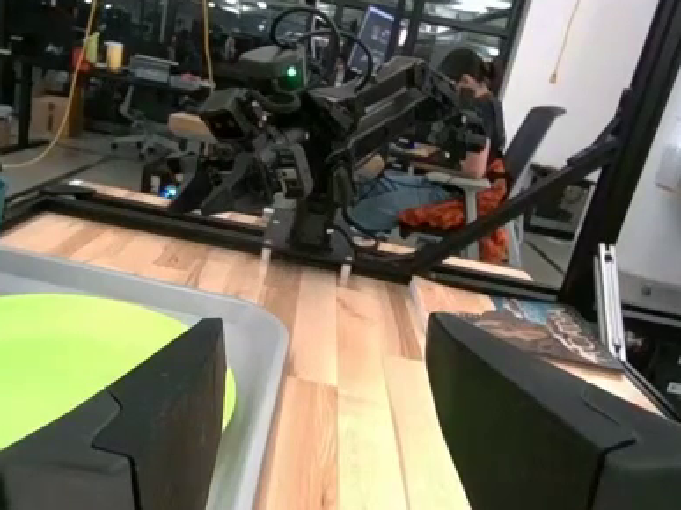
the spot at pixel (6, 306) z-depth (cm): 45
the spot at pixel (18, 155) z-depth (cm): 422
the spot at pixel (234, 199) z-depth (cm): 59
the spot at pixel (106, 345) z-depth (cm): 46
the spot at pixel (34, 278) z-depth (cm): 54
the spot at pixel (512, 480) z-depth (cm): 8
